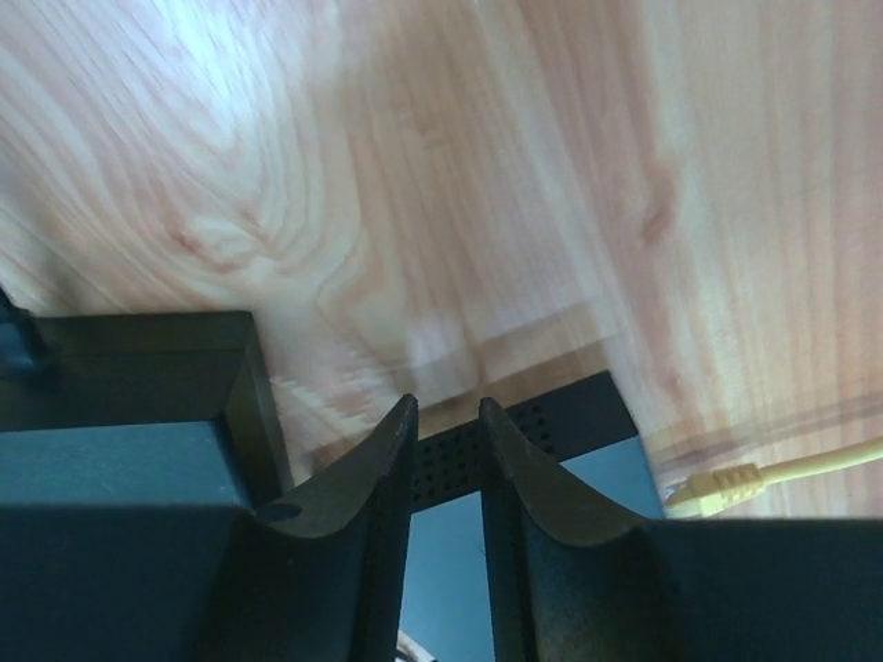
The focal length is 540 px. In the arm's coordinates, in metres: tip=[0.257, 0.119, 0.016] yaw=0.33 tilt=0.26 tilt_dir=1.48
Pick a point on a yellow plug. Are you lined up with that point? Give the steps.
Yellow plug: at (718, 483)
Going straight down, the gripper lands at: (444, 393)
Error right in the picture ≈ 0.089 m
Error up in the picture ≈ -0.038 m
Picture right, in the arm's axes = (cos(yaw), sin(yaw)) = (cos(0.33), sin(0.33)) = (0.946, 0.324)
Picture up, in the arm's axes = (-sin(yaw), cos(yaw)) = (-0.324, 0.946)
Move = error right · picture right + error up · picture up = 0.089 · (0.946, 0.324) + (-0.038) · (-0.324, 0.946) = (0.097, -0.007) m
New position = tip + move = (0.257, 0.119) + (0.097, -0.007) = (0.354, 0.112) m
Distance to move = √(0.097² + (-0.007)²) = 0.097 m
Lined up (within 0.02 m)? 0.097 ≥ 0.02, so no
